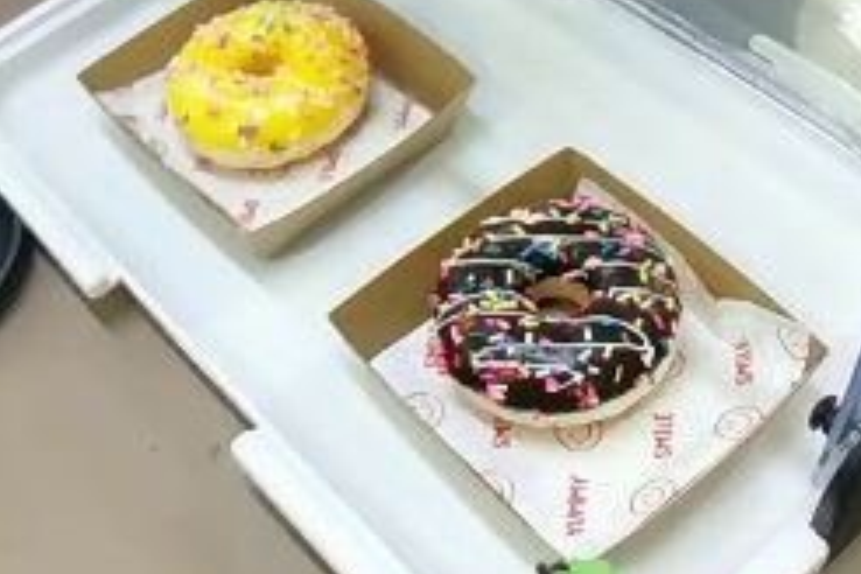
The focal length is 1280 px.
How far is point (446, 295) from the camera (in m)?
0.474
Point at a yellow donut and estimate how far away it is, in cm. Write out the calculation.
Position in the image: (267, 82)
Edges: (166, 84), (365, 84)
Size in the image = 365 − 166 = 199 px
True size ≈ 9.0 cm
Distance = focal length × true size ÷ size in the image = 1280 × 9.0 ÷ 199 = 57.9 cm
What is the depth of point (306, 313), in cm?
52.2
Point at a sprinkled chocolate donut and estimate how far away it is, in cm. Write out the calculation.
Position in the image: (558, 302)
Edges: (435, 309), (677, 309)
Size in the image = 677 − 435 = 242 px
True size ≈ 8.9 cm
Distance = focal length × true size ÷ size in the image = 1280 × 8.9 ÷ 242 = 47.1 cm
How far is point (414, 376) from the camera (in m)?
0.483
